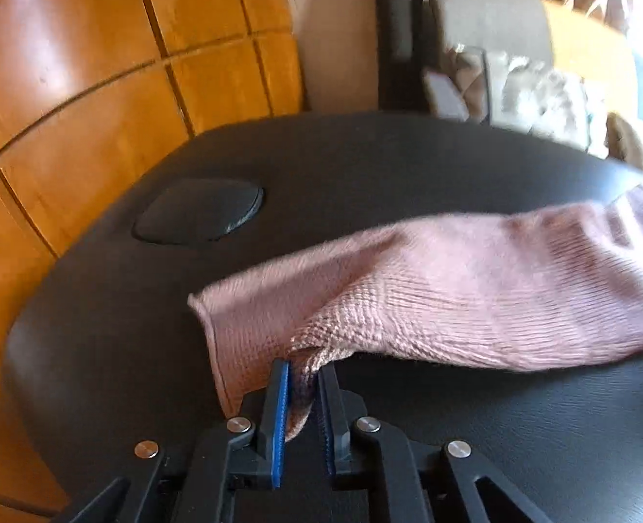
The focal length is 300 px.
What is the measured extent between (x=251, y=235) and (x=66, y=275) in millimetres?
220

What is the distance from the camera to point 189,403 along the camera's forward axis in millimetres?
134

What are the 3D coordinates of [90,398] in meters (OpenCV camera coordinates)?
(-0.149, 0.087, 0.134)

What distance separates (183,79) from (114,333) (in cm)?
55.2

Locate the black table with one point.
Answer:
(549, 457)

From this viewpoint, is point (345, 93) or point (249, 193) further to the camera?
point (345, 93)

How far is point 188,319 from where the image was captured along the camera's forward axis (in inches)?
6.87

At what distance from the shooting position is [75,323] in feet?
0.596

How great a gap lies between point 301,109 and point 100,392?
45.94 inches

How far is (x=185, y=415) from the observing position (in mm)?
129

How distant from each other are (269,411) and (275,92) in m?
1.004

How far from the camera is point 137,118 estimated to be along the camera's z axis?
1.318ft

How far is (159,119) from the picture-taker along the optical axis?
0.452 metres

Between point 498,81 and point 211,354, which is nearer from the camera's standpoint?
point 211,354

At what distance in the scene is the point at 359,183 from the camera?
0.858ft

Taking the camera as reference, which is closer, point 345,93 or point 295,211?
point 295,211

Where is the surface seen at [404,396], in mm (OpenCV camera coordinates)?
(40, 63, 127)

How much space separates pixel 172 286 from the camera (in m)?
0.198
